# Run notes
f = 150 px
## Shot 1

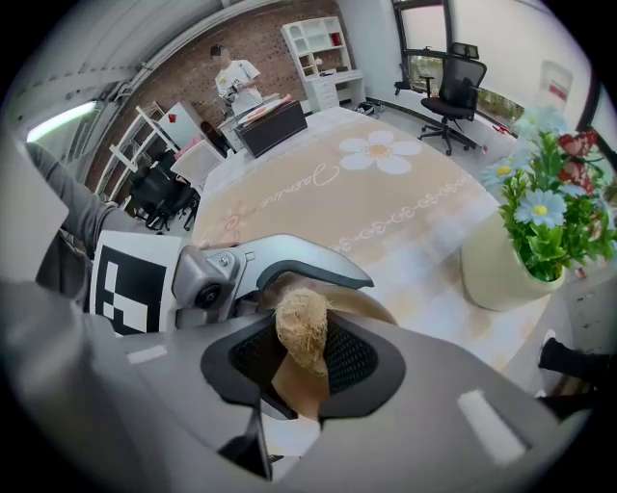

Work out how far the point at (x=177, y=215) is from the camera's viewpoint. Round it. approx. 251 cm
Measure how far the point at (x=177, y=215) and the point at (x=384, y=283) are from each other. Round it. approx. 375 cm
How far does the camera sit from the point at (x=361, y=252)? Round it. approx. 18 cm
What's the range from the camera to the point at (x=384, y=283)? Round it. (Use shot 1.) approx. 15 cm
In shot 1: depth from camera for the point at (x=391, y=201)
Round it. approx. 20 cm
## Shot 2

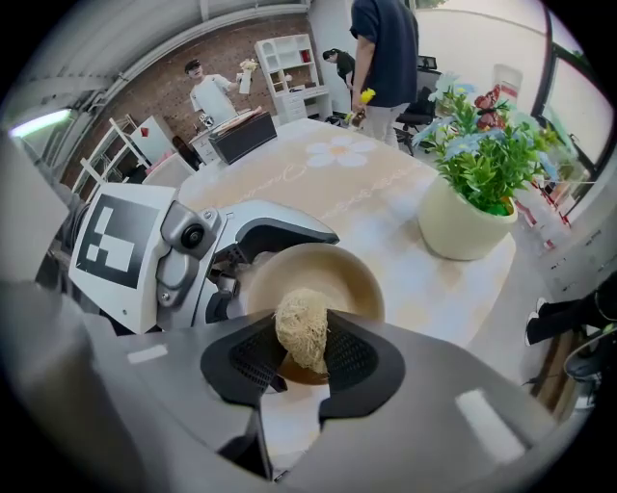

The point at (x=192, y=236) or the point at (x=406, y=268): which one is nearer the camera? the point at (x=192, y=236)
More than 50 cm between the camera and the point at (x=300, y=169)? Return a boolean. false
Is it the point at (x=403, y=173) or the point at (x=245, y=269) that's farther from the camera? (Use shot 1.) the point at (x=403, y=173)
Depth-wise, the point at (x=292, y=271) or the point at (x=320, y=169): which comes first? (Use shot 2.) the point at (x=292, y=271)
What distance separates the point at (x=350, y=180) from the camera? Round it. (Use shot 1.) approx. 24 cm
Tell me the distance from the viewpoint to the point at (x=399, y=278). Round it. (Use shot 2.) approx. 15 cm
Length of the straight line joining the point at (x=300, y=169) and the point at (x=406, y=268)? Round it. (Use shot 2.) approx. 27 cm
